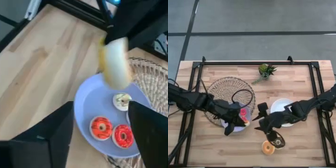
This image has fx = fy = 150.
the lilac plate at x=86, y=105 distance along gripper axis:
207 millimeters
